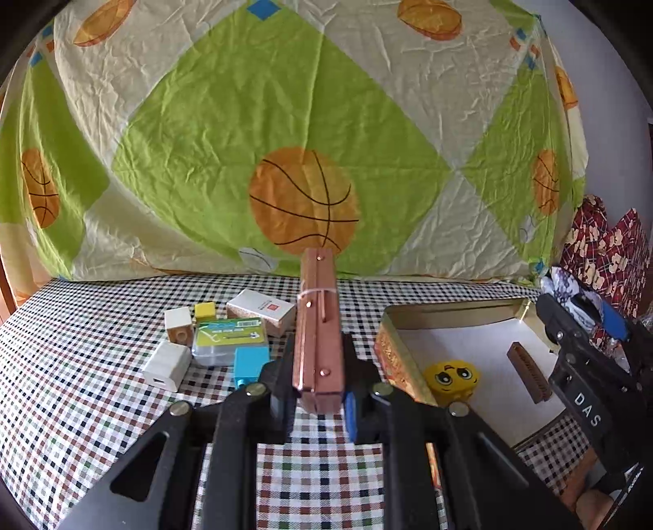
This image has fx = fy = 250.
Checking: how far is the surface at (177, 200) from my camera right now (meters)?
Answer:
0.303 meters
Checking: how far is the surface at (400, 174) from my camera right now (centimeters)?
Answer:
32.9 centimeters
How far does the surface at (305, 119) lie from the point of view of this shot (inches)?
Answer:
10.8 inches
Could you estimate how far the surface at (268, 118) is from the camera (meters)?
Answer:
0.267 meters
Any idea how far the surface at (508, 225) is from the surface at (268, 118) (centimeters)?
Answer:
48.0 centimeters
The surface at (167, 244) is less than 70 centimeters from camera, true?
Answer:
yes
